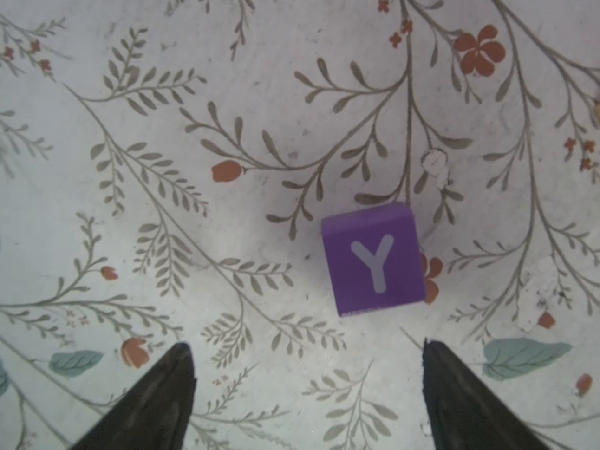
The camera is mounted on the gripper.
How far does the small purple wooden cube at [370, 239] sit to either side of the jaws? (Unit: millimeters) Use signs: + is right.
20
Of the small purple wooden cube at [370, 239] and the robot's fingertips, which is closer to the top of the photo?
the small purple wooden cube at [370, 239]
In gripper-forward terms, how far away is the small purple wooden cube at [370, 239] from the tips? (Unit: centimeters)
2.0
